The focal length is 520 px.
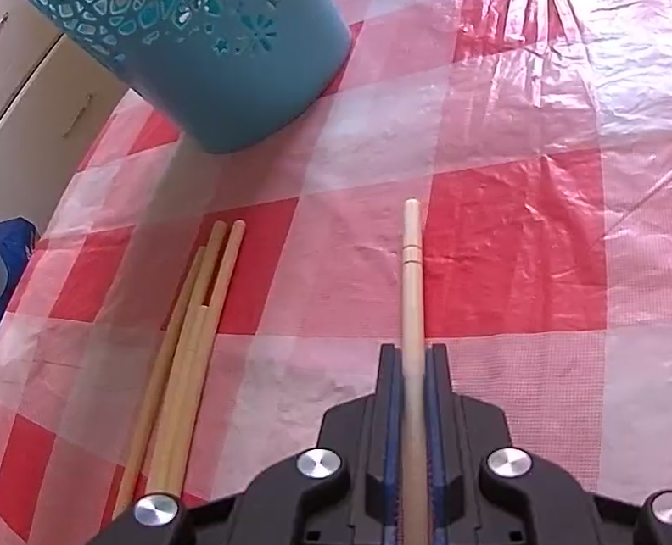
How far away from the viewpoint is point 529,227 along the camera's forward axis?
0.137 m

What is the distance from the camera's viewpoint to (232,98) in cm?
21.5

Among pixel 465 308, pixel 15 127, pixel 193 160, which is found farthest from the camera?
pixel 15 127

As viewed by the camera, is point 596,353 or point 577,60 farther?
point 577,60

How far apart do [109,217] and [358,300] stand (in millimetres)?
195

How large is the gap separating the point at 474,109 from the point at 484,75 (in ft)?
0.061

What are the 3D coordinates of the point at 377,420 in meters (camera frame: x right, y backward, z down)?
(0.007, -0.095, 0.028)

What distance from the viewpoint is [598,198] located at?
0.419 ft

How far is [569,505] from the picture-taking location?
6.7cm

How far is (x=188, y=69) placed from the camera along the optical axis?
198mm

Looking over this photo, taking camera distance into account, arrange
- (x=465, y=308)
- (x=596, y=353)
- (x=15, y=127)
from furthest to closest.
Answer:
(x=15, y=127), (x=465, y=308), (x=596, y=353)

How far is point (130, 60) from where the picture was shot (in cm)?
19.4

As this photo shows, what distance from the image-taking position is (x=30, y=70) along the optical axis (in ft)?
3.598

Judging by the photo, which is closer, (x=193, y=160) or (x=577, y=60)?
(x=577, y=60)

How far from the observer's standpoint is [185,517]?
7.3 centimetres

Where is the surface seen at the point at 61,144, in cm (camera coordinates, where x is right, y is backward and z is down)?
(-72.3, -119.4, -31.2)

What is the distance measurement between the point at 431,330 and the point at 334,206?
67 mm

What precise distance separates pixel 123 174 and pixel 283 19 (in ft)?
0.521

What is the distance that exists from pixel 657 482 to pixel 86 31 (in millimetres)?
238

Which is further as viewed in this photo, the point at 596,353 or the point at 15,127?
the point at 15,127

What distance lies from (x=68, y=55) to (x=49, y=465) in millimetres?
1318

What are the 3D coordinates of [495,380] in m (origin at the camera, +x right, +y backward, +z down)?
(0.038, -0.121, 0.027)

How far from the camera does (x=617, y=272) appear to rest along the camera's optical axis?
115 mm
